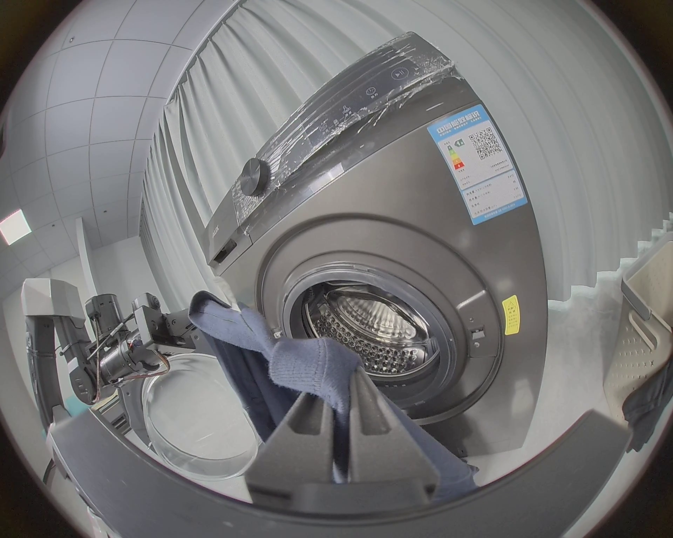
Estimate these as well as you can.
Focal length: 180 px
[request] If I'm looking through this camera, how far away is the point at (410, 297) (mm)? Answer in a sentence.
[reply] The point at (410, 297) has a depth from the camera of 228 mm.
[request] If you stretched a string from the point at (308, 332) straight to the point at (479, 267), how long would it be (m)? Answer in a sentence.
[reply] The estimated distance from the point at (479, 267) to the point at (308, 332) is 0.388 m.
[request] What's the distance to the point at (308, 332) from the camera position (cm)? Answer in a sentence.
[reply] From where the picture was taken, the point at (308, 332) is about 43.9 cm away.
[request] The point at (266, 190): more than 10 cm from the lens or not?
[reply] yes
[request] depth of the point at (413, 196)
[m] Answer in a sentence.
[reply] Relative to the camera, the point at (413, 196) sits at a depth of 0.184 m.
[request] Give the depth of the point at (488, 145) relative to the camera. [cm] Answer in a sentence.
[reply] The point at (488, 145) appears at a camera distance of 12.9 cm.
